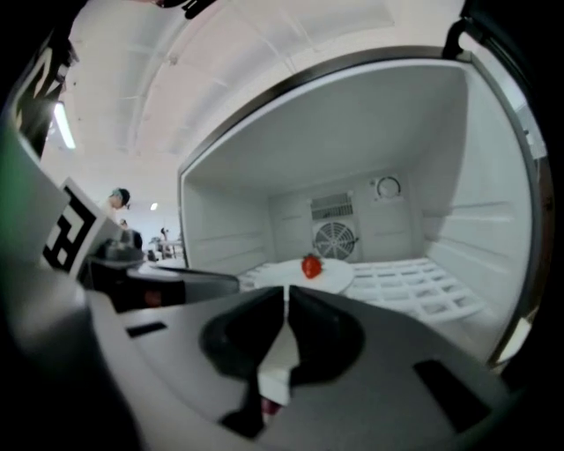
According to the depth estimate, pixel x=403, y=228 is 19.8 cm from the camera.
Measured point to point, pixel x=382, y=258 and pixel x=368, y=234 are 5.4 cm apart.
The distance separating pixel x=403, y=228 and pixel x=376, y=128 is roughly 18.8 cm.
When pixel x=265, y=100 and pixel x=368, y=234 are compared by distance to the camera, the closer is pixel x=265, y=100.
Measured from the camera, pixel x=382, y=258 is 21.9 cm away.
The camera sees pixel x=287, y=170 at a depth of 20.9 cm.
